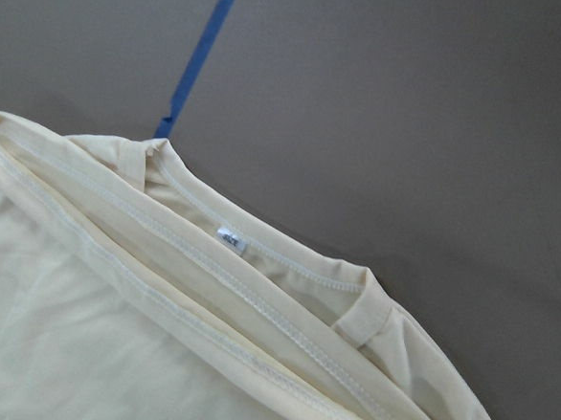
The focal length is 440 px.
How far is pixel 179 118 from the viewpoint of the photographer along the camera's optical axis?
0.281 metres

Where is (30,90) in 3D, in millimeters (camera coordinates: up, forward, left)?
(87, 323, 181)

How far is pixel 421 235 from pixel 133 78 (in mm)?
208

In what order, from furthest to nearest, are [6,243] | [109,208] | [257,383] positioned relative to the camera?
[6,243], [109,208], [257,383]

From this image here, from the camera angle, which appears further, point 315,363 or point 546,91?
point 315,363

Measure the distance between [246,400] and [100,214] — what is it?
0.150 metres

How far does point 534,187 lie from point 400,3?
0.393ft

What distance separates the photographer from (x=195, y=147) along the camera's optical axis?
0.277 metres

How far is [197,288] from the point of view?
0.271 m

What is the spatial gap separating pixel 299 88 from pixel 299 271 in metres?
0.105

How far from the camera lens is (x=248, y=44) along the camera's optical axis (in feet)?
0.872

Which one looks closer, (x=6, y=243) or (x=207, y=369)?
(x=207, y=369)

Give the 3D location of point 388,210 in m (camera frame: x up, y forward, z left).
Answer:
(0.000, 0.238, -0.058)

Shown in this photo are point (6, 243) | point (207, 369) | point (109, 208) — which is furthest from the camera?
point (6, 243)

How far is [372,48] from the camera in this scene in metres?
0.242

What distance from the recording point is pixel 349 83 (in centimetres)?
24.5

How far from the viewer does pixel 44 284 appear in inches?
12.03

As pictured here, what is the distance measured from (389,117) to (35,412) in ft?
0.991

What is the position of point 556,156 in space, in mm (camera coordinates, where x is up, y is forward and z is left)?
(26, 212, -135)

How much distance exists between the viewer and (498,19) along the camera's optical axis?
22.1 centimetres

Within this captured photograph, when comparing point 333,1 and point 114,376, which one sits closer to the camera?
point 333,1

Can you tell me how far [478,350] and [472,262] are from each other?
0.044 meters

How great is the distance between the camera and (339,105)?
24.7cm
